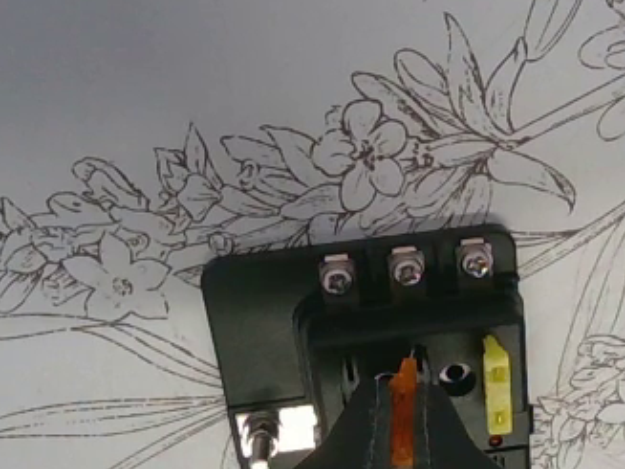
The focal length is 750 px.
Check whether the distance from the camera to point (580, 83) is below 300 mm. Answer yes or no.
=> Yes
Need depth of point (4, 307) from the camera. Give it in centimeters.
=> 17.7
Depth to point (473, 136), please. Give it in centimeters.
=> 16.3
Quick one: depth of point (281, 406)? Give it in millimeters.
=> 176
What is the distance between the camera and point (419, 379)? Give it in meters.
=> 0.160
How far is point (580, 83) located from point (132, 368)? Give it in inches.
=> 4.7
